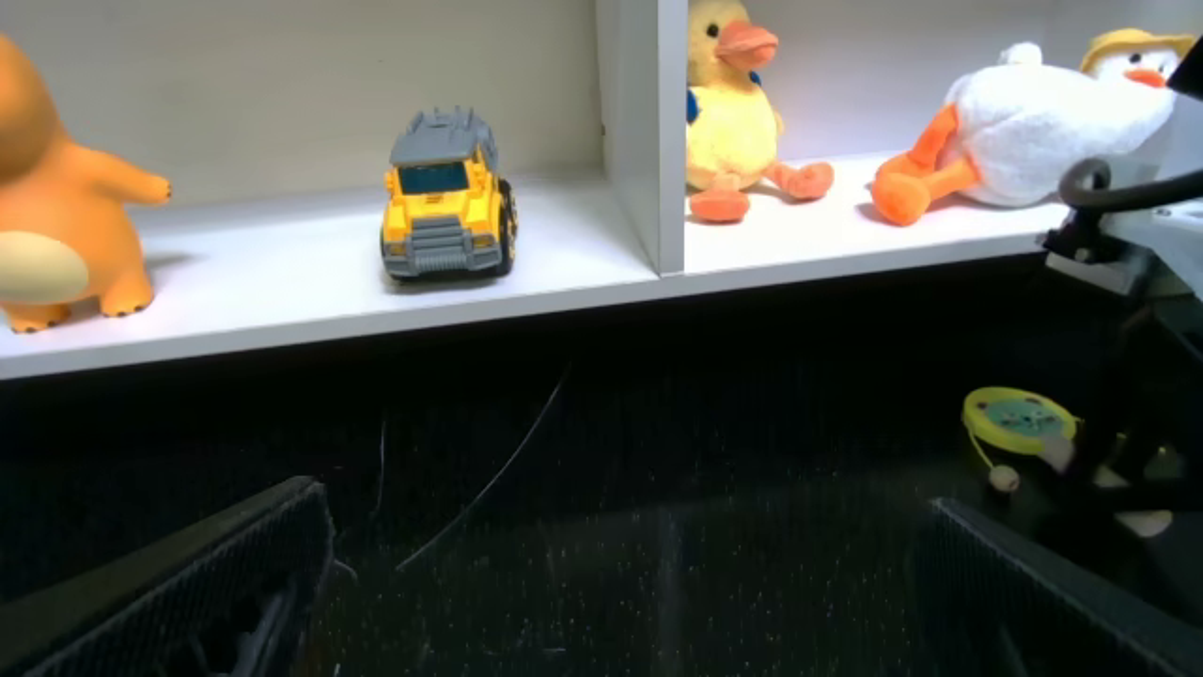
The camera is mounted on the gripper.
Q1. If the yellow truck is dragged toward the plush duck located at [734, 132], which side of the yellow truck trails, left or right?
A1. left

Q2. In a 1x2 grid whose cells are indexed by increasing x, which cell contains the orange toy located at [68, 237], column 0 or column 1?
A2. column 0

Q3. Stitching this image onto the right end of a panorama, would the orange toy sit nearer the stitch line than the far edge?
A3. yes

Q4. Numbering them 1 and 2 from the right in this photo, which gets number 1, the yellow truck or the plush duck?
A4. the plush duck

